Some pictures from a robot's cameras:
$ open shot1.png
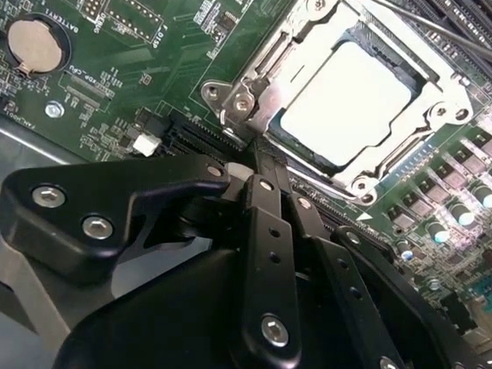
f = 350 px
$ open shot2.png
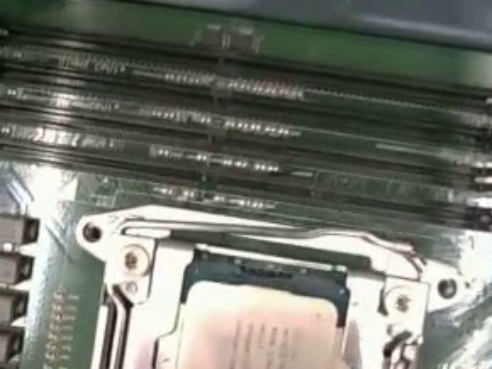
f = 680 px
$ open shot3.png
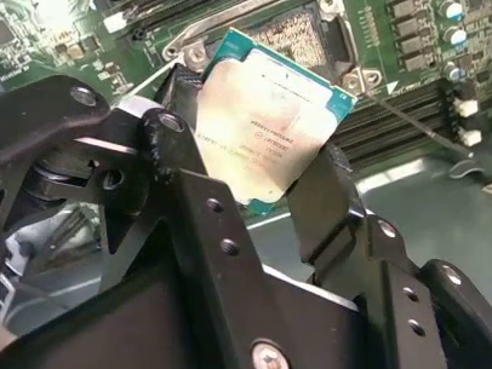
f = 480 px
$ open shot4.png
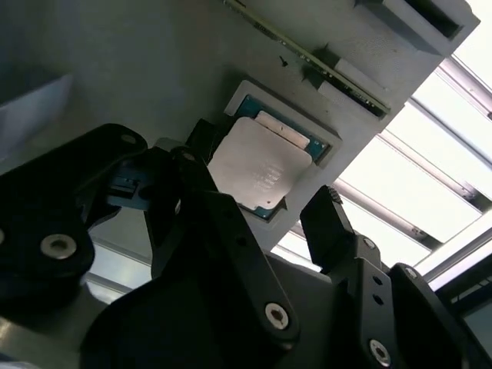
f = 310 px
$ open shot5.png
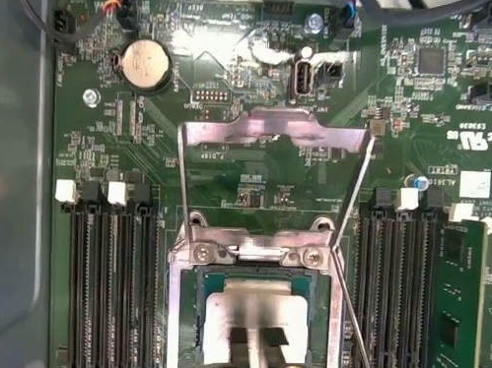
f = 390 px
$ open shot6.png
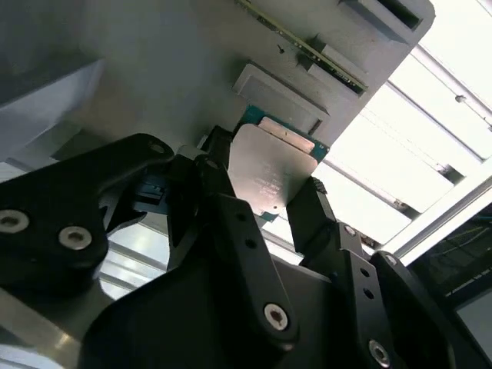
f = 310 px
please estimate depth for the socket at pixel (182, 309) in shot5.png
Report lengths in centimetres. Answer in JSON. {"result_cm": 17.0}
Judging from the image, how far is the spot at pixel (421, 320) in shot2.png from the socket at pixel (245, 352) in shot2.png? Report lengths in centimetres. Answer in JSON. {"result_cm": 4.7}
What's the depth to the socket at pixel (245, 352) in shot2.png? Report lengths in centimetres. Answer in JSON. {"result_cm": 17.3}
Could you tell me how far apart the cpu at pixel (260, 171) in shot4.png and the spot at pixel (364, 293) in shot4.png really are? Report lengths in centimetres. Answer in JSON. {"result_cm": 8.0}
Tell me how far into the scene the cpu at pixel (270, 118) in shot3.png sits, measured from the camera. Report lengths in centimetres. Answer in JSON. {"result_cm": 14.6}
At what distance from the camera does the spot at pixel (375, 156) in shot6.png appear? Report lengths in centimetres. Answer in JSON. {"result_cm": 20.9}
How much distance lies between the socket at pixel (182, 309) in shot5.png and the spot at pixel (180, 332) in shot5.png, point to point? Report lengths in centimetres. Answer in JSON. {"result_cm": 1.0}
